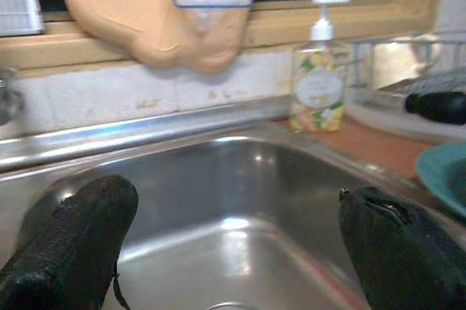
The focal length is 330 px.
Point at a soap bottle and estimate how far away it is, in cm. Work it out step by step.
Position in the image: (319, 60)
Edges: (294, 61), (345, 66)
Size in the image = √((345 − 294)² + (66 − 61)²) = 51 px
Actual size ≈ 7.0 cm
Depth = focal length × actual size / size in the image = 330 × 7.0 / 51 = 45.3 cm
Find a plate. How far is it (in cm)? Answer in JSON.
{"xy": [442, 165], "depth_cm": 28.0}
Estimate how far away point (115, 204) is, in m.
0.086
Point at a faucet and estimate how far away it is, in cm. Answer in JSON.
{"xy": [9, 100], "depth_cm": 38.9}
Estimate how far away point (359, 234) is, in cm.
8.7
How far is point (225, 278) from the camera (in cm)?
44.3
